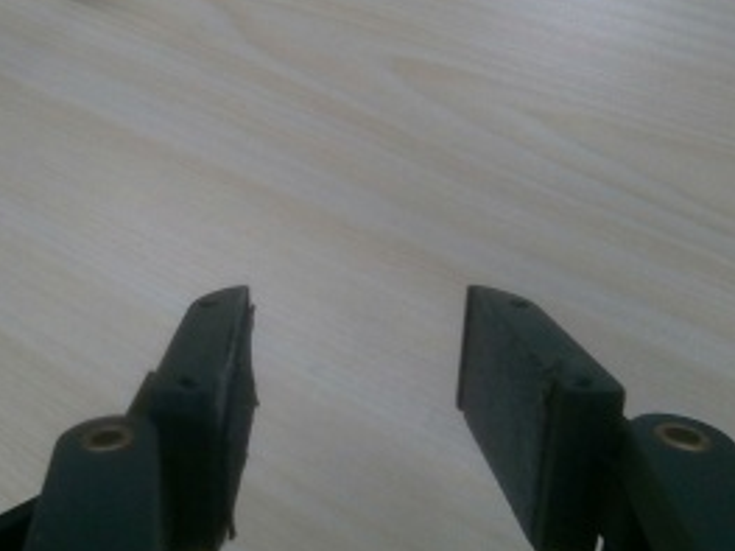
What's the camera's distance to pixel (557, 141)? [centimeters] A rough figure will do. 20 cm.
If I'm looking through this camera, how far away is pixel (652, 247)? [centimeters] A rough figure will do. 19 cm.
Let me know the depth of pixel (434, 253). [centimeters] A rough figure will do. 18 cm.
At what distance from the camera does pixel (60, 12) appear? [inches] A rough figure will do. 9 in.
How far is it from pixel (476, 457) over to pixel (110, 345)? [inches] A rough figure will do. 4 in.
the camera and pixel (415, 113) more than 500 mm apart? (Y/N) N.
